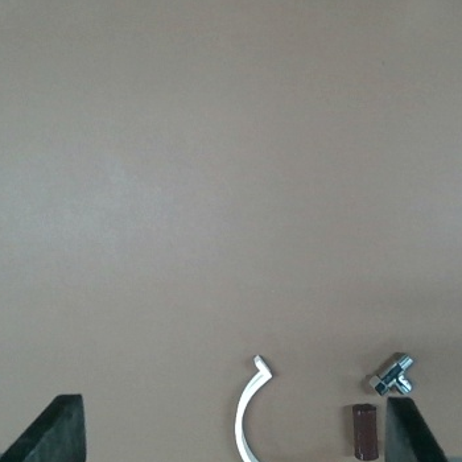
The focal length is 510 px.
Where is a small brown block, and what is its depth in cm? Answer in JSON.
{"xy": [364, 432], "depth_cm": 61.7}
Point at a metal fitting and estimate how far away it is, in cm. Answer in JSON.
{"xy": [394, 375], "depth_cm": 62.2}
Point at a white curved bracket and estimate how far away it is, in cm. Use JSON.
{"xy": [248, 453], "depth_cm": 62.6}
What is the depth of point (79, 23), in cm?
65.1
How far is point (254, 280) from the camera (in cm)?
64.4
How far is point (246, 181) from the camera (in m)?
0.647
